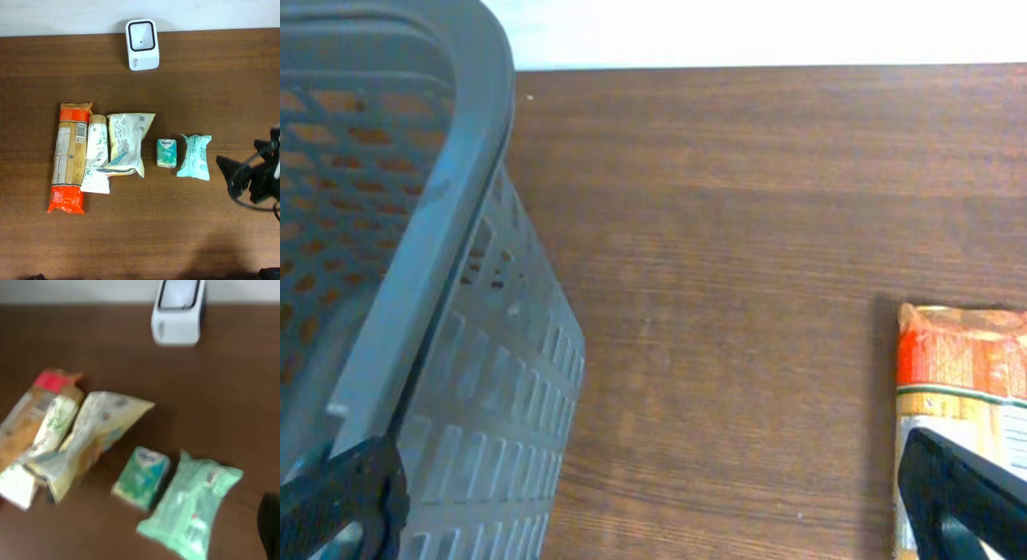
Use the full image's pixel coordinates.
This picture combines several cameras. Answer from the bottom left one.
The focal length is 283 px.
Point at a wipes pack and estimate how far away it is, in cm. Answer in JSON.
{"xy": [191, 504], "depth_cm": 32.4}
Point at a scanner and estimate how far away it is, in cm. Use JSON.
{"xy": [178, 306], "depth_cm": 52.7}
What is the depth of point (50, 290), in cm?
81.3
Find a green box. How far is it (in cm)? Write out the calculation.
Location: (142, 476)
Edge pixels: (128, 504), (154, 452)
Size in pixels = sqrt((154 - 128)^2 + (504 - 452)^2) = 58 px
Actual size: about 7.9 cm
Depth = focal length * actual size / size in pixels = 283 * 7.9 / 58 = 38.5 cm
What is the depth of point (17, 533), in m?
0.412
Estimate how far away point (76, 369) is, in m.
0.612
